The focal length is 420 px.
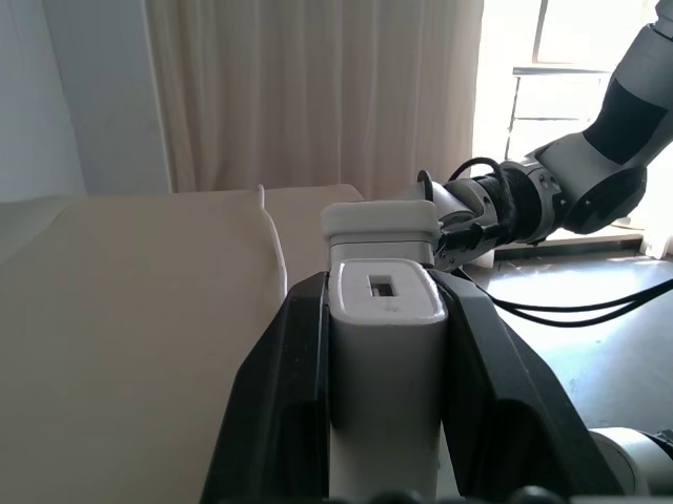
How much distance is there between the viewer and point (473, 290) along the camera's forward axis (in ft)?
0.270

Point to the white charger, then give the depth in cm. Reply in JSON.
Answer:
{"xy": [385, 315], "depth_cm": 7.3}

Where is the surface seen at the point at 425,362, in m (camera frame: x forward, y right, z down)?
(0.073, 0.016, 0.019)

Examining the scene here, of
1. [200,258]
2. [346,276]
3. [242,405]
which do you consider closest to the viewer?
[242,405]

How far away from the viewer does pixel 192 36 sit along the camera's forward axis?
4.072 ft

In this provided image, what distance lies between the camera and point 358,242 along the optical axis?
11.2 cm

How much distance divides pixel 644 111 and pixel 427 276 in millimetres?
275

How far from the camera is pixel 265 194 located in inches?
25.28

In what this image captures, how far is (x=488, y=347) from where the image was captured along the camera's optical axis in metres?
0.066

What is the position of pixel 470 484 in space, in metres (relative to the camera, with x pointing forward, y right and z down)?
(0.066, 0.021, 0.037)

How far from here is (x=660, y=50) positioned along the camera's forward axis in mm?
254

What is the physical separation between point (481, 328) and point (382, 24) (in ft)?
4.788

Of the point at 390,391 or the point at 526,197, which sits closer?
the point at 390,391

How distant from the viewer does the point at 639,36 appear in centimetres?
26.9

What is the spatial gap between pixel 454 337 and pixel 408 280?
16 mm

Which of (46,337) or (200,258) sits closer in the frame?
(46,337)

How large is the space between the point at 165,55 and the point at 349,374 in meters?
1.429

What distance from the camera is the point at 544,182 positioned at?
0.302 meters
